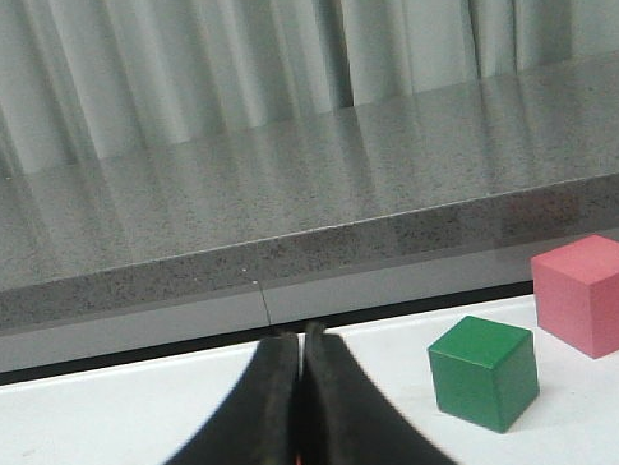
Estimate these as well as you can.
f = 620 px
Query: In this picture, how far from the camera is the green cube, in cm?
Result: It's 38.9 centimetres away.
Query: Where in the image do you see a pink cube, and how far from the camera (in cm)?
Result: x=597, y=294, 43.5 centimetres
